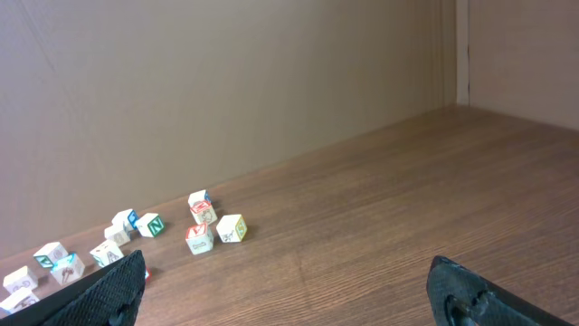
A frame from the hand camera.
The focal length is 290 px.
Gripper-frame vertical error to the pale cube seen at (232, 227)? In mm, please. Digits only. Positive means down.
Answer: 190
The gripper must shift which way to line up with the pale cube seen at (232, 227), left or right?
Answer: left
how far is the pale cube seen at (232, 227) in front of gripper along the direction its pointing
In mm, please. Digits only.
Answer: 274
